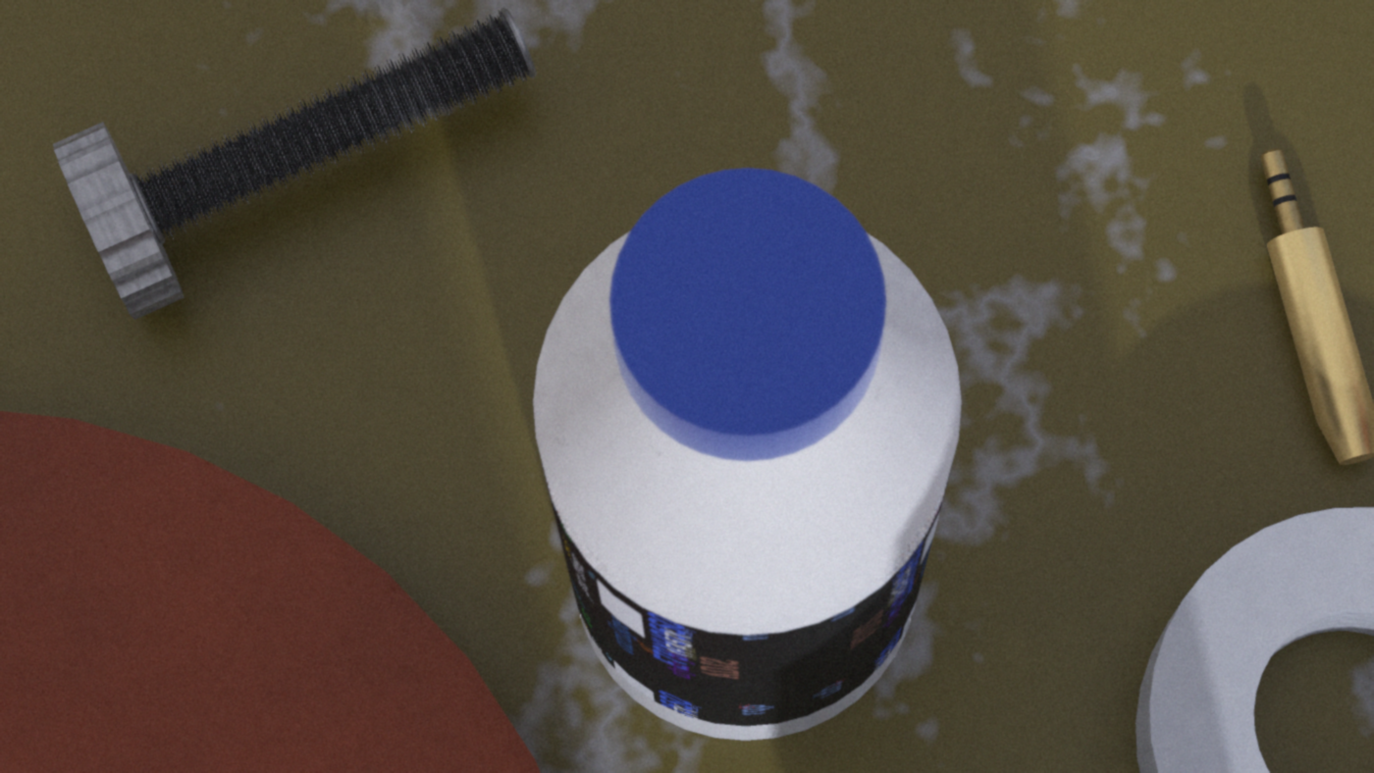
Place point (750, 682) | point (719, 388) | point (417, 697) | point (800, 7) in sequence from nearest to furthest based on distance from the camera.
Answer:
point (719, 388)
point (750, 682)
point (417, 697)
point (800, 7)

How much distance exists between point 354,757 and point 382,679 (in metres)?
0.012

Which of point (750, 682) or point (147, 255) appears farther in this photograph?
point (147, 255)

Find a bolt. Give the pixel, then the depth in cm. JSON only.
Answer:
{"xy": [270, 153], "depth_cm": 54.9}

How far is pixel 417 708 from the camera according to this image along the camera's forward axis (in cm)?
53.1

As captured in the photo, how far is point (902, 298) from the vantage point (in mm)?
435

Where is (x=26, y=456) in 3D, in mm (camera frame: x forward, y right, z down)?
(539, -97, 10)

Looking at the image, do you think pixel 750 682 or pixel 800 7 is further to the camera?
pixel 800 7

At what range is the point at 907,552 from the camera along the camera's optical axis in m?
0.449

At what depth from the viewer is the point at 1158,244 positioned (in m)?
0.562

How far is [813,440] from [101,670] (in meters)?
0.172

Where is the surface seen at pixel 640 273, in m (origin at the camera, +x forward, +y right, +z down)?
(0.399, -0.005, -0.012)

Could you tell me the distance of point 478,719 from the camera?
1.733ft

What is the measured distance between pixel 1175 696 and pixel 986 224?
0.082 meters

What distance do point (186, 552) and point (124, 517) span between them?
0.011 m

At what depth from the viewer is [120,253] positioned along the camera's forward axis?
0.538 m

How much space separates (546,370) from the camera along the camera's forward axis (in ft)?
1.452

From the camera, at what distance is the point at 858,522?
16.94 inches
